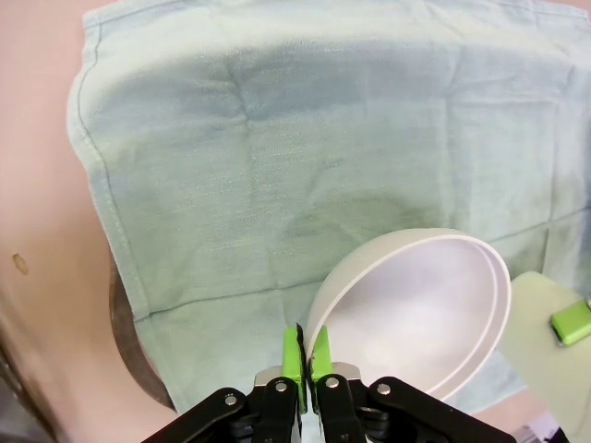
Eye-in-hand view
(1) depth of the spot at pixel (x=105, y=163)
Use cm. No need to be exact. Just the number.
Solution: 14
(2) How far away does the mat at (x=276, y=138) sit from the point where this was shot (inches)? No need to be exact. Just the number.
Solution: 7
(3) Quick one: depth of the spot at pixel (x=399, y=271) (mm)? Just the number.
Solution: 164
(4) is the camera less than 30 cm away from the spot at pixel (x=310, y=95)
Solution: Yes.
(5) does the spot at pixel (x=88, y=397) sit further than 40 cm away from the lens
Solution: No.
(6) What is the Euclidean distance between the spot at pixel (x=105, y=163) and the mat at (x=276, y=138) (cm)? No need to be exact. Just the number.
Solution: 9
